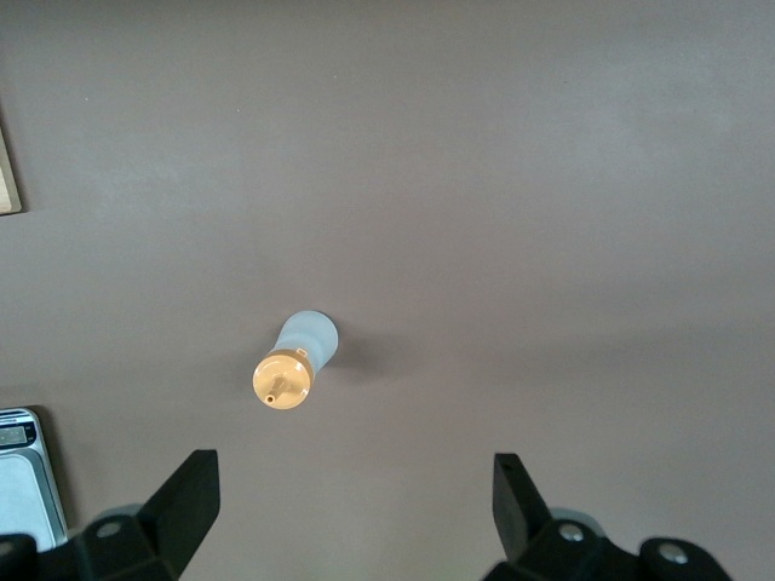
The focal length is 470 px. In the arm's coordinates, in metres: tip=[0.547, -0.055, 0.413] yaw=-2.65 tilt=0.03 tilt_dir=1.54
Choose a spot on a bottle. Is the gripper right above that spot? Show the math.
Bottle: pixel (291, 370)
Going straight down, the gripper lands at: (382, 294)
Offset right in the picture ≈ -0.080 m
Offset up in the picture ≈ -0.047 m
Picture right, in the arm's axes = (cos(yaw), sin(yaw)) = (cos(-2.65), sin(-2.65)) = (-0.882, -0.472)
Picture up, in the arm's axes = (-sin(yaw), cos(yaw)) = (0.472, -0.882)
Move = offset right × picture right + offset up × picture up = -0.080 × (-0.882, -0.472) + (-0.047) × (0.472, -0.882) = (0.048, 0.079) m
Target = tip + move = (0.547, -0.055) + (0.048, 0.079) = (0.595, 0.024) m
Length of the move = √(0.048² + 0.079²) = 0.092 m
Lined up (within 0.02 m)? 0.092 ≥ 0.02, so no
